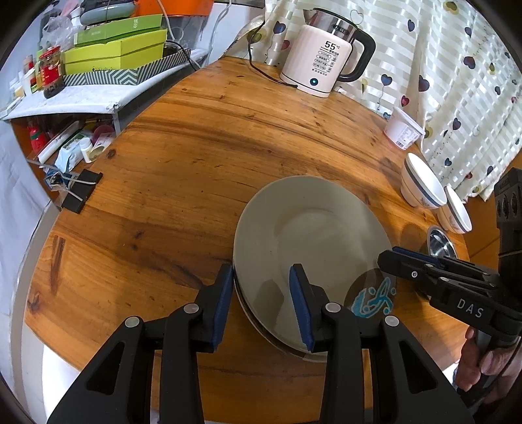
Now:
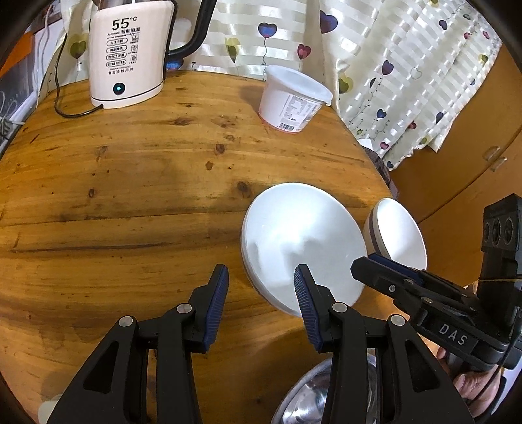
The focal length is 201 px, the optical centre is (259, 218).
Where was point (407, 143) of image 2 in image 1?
[464, 189]
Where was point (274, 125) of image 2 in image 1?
[393, 141]
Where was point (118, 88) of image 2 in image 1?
[313, 81]
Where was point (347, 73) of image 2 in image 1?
[429, 124]
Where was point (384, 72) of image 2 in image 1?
[454, 128]
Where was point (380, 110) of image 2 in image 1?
[447, 159]
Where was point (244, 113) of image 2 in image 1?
[377, 130]
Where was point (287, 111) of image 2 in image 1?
[402, 134]
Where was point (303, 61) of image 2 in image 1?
[403, 108]
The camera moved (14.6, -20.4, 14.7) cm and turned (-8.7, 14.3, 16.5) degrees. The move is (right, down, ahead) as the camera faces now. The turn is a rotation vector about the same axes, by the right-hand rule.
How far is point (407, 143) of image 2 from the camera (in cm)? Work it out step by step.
Same point in image 1: (464, 189)
Lens distortion: too large to triangulate
Estimated depth: about 66.9 cm
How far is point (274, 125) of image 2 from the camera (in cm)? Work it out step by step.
Same point in image 1: (393, 141)
Lens distortion: too large to triangulate
Estimated depth: about 30.6 cm
